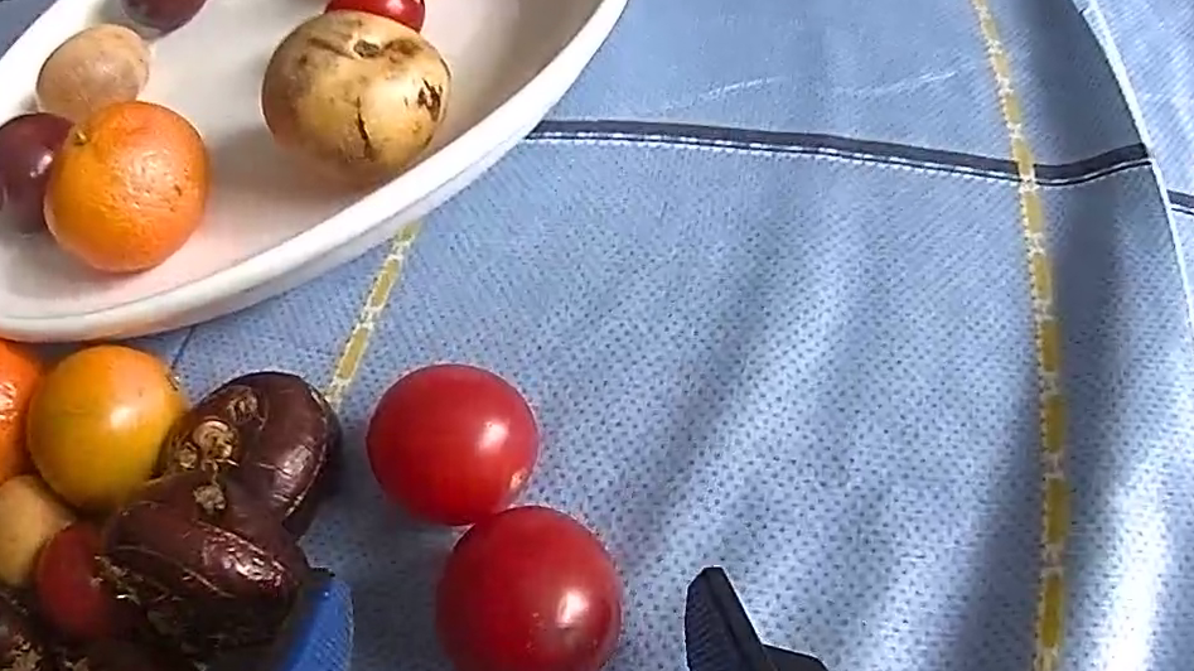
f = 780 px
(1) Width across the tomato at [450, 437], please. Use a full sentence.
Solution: Side to side, the width of the tomato at [450, 437] is about 0.031 metres.
